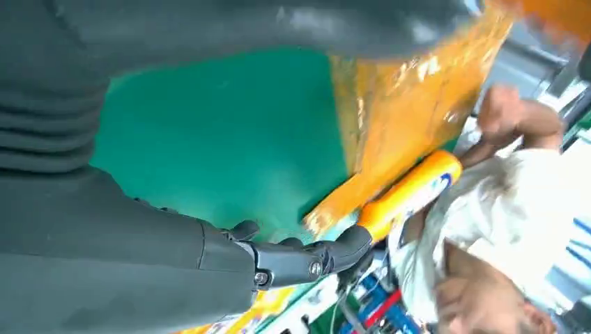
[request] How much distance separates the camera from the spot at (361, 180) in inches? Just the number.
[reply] 20.6
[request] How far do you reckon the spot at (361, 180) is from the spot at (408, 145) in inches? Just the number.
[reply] 4.2
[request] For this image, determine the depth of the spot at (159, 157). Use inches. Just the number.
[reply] 10.3
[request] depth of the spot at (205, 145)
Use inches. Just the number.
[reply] 11.1
